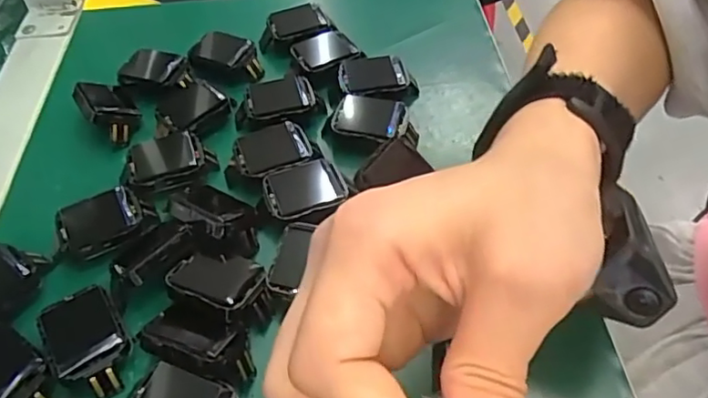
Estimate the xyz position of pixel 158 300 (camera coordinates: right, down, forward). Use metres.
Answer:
(-0.093, 0.048, 0.267)

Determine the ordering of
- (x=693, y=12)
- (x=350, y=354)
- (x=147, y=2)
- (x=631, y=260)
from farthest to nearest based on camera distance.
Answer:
(x=147, y=2)
(x=693, y=12)
(x=631, y=260)
(x=350, y=354)

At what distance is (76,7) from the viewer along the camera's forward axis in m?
0.423

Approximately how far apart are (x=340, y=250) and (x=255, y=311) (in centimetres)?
12.1

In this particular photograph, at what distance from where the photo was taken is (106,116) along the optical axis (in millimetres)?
322

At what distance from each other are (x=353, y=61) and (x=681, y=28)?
0.173 m

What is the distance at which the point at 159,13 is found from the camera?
433 mm

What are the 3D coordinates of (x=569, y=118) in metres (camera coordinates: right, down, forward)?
(0.074, -0.028, 0.205)

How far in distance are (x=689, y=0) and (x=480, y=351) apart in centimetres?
22.3

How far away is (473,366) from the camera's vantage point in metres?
0.148

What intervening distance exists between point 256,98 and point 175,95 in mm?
55

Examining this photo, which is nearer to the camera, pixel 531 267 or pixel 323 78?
pixel 531 267

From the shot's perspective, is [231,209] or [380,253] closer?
[380,253]

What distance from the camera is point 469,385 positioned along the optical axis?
0.147 meters

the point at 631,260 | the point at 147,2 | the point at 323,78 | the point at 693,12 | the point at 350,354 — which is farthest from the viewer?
the point at 147,2

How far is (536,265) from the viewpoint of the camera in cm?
14.4

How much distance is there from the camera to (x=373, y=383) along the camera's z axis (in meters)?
0.138

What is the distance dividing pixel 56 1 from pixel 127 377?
319 mm

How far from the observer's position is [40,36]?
0.404 meters

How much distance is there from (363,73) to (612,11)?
0.464 feet

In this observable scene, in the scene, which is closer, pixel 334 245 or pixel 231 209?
pixel 334 245

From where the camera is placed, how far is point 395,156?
30.0cm

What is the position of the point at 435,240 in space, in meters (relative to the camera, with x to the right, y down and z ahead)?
(0.020, 0.011, 0.149)
